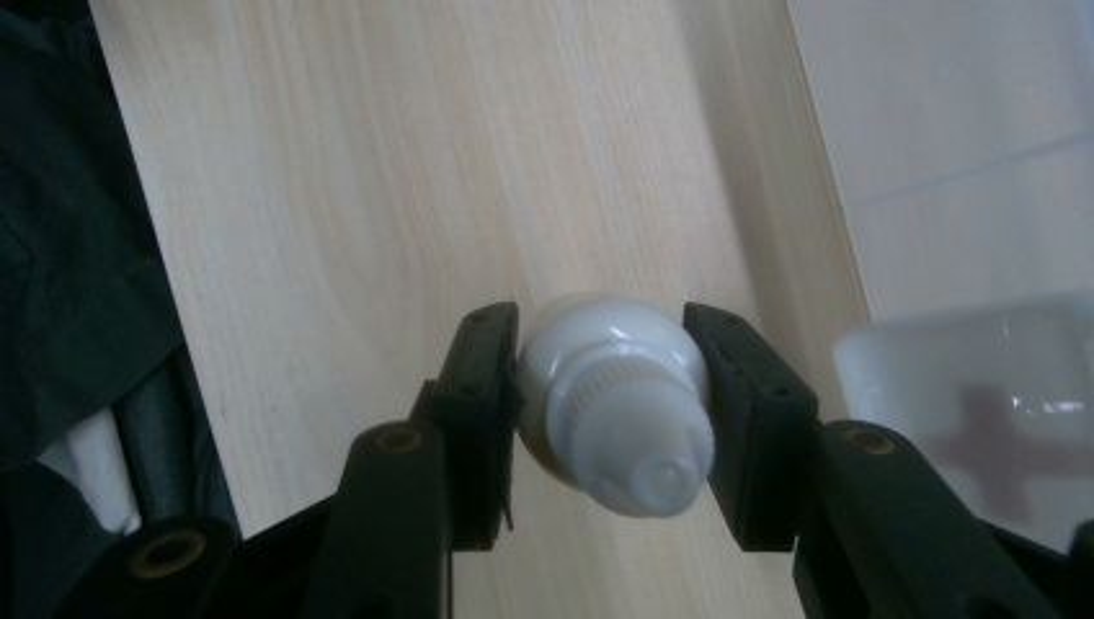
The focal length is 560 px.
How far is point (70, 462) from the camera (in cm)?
24.8
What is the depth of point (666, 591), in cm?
18.7
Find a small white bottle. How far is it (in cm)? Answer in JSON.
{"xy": [617, 432], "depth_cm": 7.3}
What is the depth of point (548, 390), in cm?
8.4
